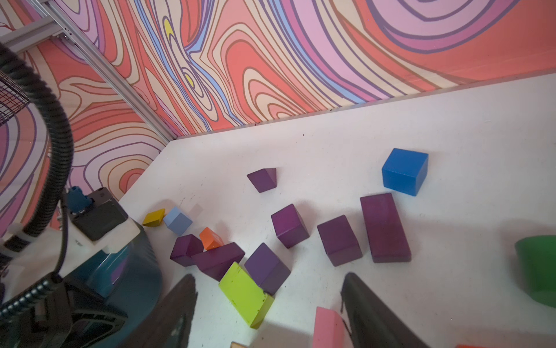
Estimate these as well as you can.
Suppose a calibration error shifted a marker from the blue cube at (406, 166) to the lime-green block at (248, 297). In which direction is the shift, right or left? -> left
If a horizontal line sweeps up the photo from its bottom edge, which would it touch first, the lime-green block at (248, 297) or the blue cube at (406, 166)? -> the lime-green block
If a wiper moved rightward across the whole photo, which would it pass later, the lime-green block at (248, 297) or the purple cube at (340, 243)? -> the purple cube
